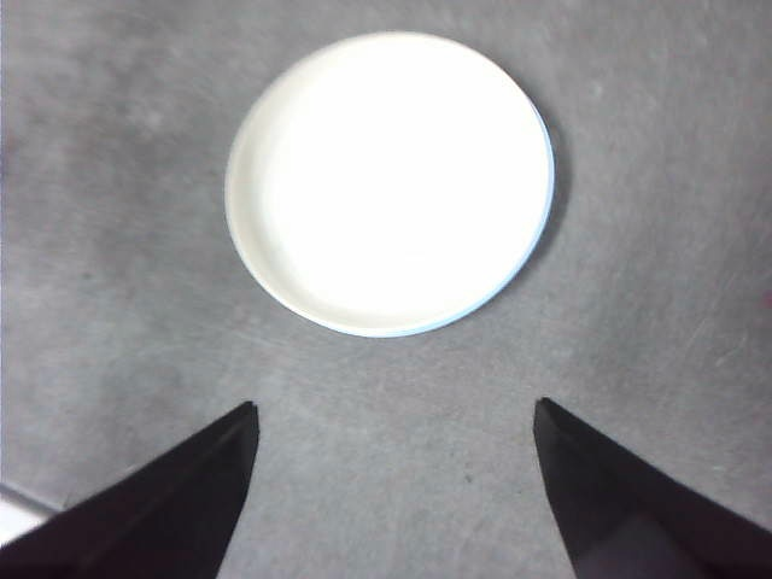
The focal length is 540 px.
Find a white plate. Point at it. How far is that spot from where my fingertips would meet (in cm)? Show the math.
Where the fingertips would meet: pixel (400, 418), depth: about 12.3 cm
White plate: pixel (390, 175), depth: about 36.7 cm
Ahead = object depth - fingertip depth = 36.7 - 12.3 = 24.4 cm
Right of the fingertips: about -0.5 cm
Down from the fingertips: about -10.6 cm
Straight-line distance = sqrt(ahead^2 + right^2 + down^2) = sqrt(24.4^2 + (-0.5)^2 + (-10.6)^2) = 26.6 cm
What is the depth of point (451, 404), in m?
0.32
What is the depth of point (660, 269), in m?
0.32
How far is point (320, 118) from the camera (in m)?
0.39
